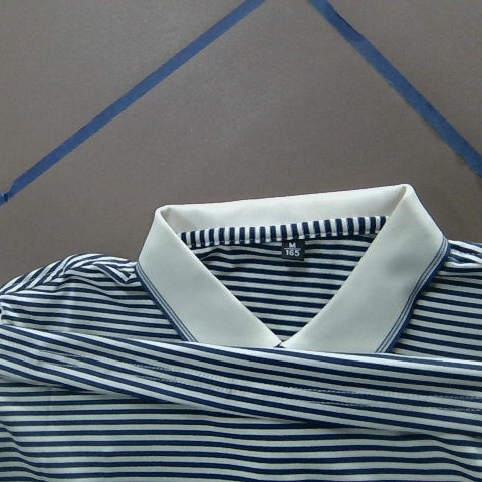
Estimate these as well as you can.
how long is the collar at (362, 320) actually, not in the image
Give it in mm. 180
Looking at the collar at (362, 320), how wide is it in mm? 96
